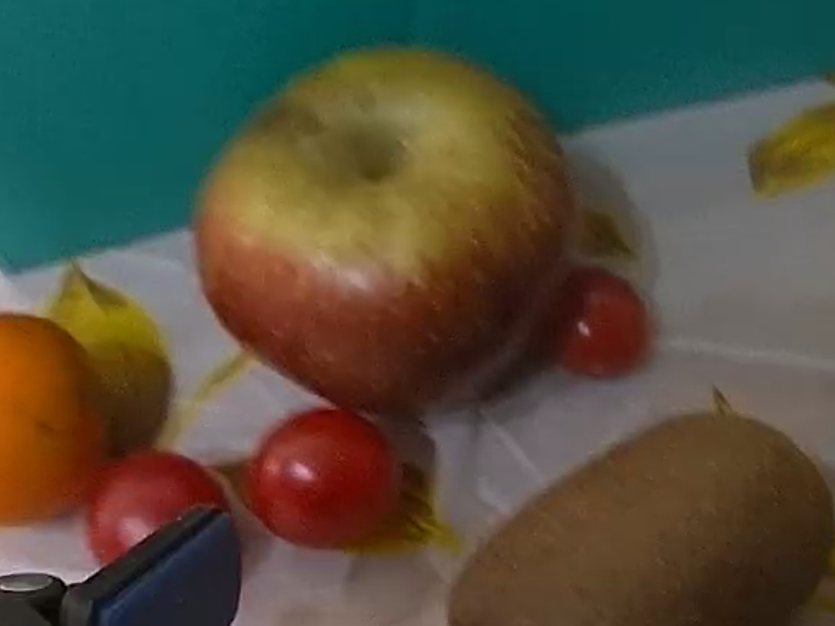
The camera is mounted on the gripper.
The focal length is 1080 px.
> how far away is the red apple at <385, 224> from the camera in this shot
17 centimetres or so.
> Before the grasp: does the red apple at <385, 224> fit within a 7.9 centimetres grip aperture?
Yes
